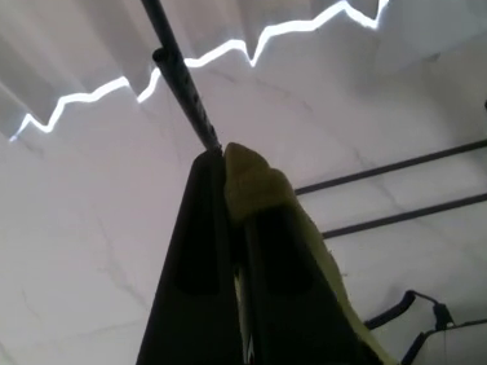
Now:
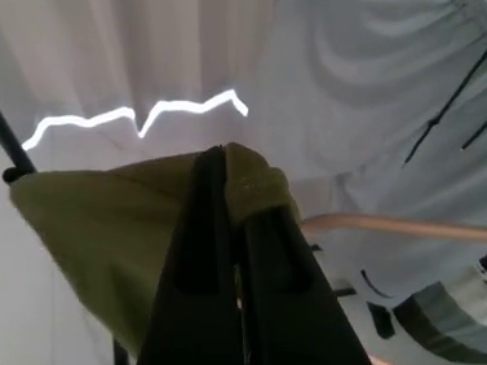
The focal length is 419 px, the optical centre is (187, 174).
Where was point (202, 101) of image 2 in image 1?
[312, 17]
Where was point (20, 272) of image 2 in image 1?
[158, 211]
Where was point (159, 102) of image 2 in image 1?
[267, 28]
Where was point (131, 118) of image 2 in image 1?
[241, 49]
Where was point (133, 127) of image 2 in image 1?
[245, 57]
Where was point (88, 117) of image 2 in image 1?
[198, 56]
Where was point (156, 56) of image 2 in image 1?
out of view
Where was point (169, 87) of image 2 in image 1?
[277, 9]
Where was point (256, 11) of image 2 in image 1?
out of view
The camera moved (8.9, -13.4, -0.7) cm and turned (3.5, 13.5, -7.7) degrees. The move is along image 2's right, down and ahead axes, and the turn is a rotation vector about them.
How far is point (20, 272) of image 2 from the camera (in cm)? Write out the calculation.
Match in image 1: (158, 211)
Lens distortion: small
Corrected for the turn = (158, 211) rotated by (-3.5, -13.5, 7.7) degrees = (48, 228)
Disparity in y = 228 − 272 = -44 px
Pixels from centre = 228 − 174 = 54 px
Depth = (focal length × move down − pixels from centre × move ahead) ÷ disparity = (419 × (-13.4) − 54 × (-0.7)) ÷ (-44) = (-5614.6 − (-37.8)) ÷ (-44) = -5576.8 ÷ (-44) = 126.7 cm
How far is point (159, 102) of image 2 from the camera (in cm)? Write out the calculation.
Match in image 1: (267, 28)
Lens distortion: small
Corrected for the turn = (267, 28) rotated by (-3.5, -13.5, 7.7) degrees = (183, 64)
Disparity in y = 64 − 102 = -38 px
Pixels from centre = 64 − 174 = -110 px
Depth = (focal length × move down − pixels from centre × move ahead) ÷ disparity = (419 × (-13.4) − (-110) × (-0.7)) ÷ (-38) = (-5614.6 − 77) ÷ (-38) = -5691.6 ÷ (-38) = 149.8 cm
